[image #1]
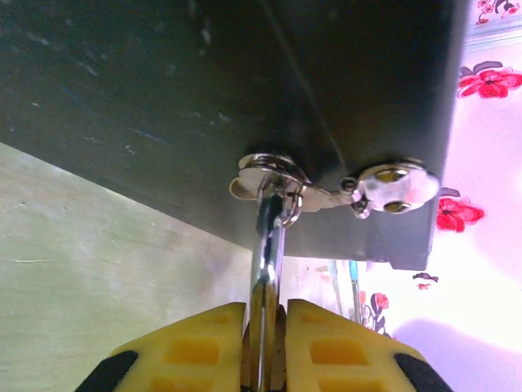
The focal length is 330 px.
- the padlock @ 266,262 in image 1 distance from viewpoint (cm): 6.4
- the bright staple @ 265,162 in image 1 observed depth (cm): 6.5
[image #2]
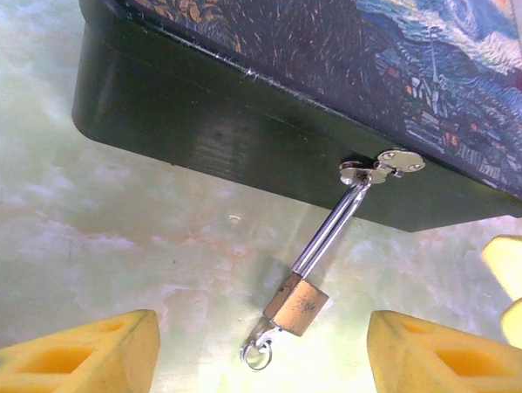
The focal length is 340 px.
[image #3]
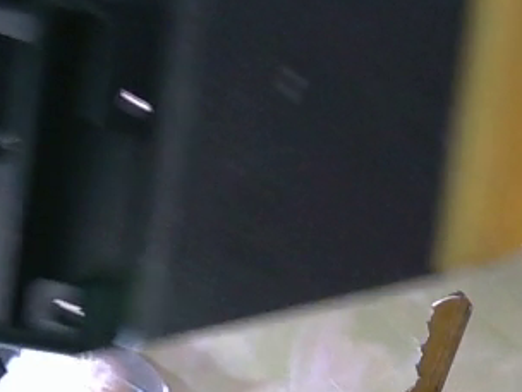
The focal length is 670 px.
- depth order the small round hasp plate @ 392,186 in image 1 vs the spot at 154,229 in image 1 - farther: spot at 154,229 in image 1
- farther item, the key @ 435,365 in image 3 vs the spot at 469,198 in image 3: key @ 435,365 in image 3
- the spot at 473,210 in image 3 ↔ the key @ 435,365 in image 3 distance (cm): 3.5
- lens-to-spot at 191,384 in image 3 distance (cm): 28.4
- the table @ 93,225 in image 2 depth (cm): 14.5
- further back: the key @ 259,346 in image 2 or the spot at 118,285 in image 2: key @ 259,346 in image 2
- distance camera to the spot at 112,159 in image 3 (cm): 8.7
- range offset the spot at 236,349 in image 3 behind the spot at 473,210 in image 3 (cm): 20.9
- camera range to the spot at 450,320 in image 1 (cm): 56.3
